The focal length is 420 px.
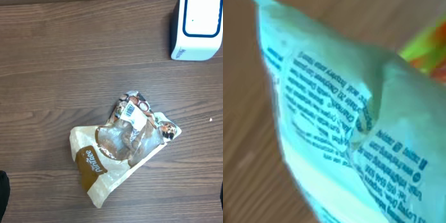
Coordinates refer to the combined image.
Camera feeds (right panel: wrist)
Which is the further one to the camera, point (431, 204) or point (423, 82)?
point (423, 82)

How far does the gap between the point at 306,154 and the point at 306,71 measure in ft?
0.081

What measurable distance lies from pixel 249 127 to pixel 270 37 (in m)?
0.304

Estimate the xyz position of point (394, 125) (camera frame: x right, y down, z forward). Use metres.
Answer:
(0.013, 0.003, 0.088)

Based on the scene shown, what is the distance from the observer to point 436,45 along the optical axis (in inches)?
11.17

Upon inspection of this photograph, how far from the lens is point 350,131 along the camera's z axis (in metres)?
0.097

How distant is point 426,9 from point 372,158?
221 millimetres

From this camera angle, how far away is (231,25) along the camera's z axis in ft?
1.334

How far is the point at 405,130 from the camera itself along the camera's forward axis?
0.282 feet

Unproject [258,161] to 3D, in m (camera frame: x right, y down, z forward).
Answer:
(-0.068, 0.047, 0.423)

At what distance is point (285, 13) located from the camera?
129 mm

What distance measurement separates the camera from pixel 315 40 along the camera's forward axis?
0.374ft

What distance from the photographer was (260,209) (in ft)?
1.425

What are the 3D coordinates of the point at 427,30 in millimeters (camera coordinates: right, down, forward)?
(66, -58, 289)

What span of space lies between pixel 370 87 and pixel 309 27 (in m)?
0.033

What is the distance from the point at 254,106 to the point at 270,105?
0.069ft

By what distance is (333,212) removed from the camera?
119mm

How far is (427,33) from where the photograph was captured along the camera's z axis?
0.287 meters

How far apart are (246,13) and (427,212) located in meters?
0.346
